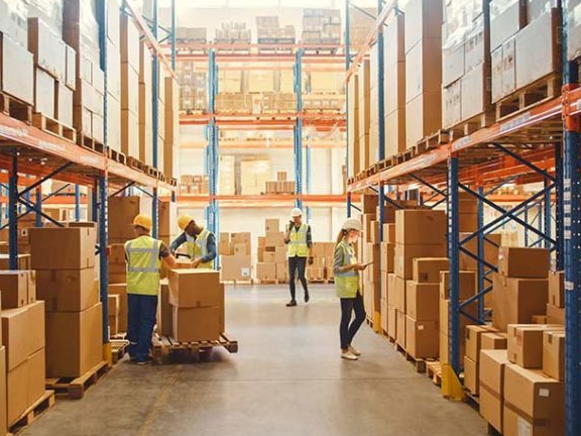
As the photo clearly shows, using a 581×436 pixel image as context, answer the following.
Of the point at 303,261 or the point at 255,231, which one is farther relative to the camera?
the point at 255,231

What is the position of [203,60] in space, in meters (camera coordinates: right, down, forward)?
(-2.39, -4.33, 16.55)

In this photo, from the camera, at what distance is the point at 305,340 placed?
8.97 metres

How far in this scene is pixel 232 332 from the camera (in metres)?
9.63

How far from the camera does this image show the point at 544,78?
14.0 feet

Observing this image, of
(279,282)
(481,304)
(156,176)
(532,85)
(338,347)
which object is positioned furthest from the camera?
(279,282)

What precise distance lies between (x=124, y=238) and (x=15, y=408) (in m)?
4.68

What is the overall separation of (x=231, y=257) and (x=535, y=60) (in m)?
12.9

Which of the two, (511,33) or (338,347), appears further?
(338,347)

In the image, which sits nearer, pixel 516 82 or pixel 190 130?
pixel 516 82

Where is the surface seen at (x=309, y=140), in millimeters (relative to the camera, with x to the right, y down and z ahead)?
(614, -2573, 20289)

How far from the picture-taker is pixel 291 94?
1645 cm

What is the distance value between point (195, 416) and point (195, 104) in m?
11.9

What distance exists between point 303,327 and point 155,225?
9.68 ft

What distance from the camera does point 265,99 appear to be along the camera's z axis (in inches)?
648

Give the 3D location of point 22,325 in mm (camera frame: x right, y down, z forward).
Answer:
(-2239, 898, 4978)

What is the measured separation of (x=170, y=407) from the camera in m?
5.75

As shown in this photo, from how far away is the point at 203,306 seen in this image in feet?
24.6

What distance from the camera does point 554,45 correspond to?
13.7 feet

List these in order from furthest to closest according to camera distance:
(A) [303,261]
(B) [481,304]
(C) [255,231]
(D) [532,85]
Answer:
1. (C) [255,231]
2. (A) [303,261]
3. (B) [481,304]
4. (D) [532,85]

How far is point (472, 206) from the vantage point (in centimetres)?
883

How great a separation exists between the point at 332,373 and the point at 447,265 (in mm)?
1853

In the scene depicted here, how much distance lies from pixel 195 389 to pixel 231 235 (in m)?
10.7
